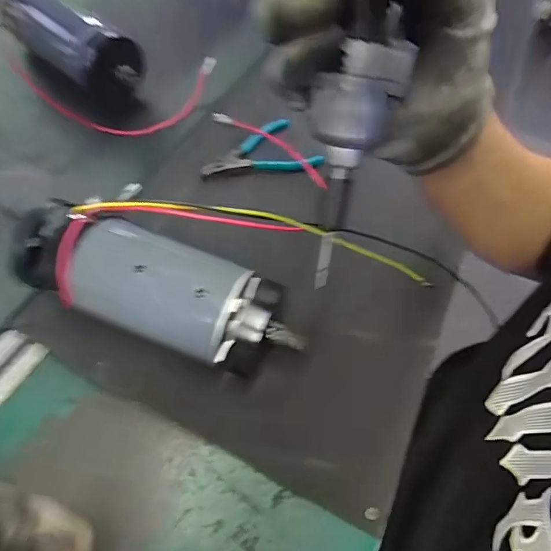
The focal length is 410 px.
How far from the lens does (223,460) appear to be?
31.3 centimetres

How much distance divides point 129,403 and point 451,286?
0.312m

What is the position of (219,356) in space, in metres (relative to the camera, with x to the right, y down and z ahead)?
(-0.043, 0.062, 0.311)

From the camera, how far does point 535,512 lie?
0.213m

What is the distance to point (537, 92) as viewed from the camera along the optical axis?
1520 millimetres

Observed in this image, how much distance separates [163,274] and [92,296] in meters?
0.057

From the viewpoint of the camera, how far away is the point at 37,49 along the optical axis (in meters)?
0.541

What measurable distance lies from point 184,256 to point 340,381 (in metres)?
0.172

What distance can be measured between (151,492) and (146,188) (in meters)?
0.285

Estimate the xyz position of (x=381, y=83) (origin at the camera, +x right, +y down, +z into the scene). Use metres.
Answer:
(0.046, -0.084, 0.179)

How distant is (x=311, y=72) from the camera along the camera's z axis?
0.588 ft

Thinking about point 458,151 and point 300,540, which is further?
point 300,540

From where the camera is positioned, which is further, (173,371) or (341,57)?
(173,371)

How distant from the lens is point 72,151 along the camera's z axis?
0.471 metres

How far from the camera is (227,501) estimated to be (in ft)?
0.983

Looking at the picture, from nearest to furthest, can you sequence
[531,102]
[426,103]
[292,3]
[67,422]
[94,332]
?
[292,3] → [426,103] → [67,422] → [94,332] → [531,102]

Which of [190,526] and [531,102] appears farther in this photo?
[531,102]

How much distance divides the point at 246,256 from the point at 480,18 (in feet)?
0.802

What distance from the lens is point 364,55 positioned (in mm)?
173

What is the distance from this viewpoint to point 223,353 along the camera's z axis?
31.2 centimetres

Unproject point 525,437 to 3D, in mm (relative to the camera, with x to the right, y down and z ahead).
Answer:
(151, 98, 248)

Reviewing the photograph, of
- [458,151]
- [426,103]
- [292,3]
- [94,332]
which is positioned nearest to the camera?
[292,3]

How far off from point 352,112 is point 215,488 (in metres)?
0.272
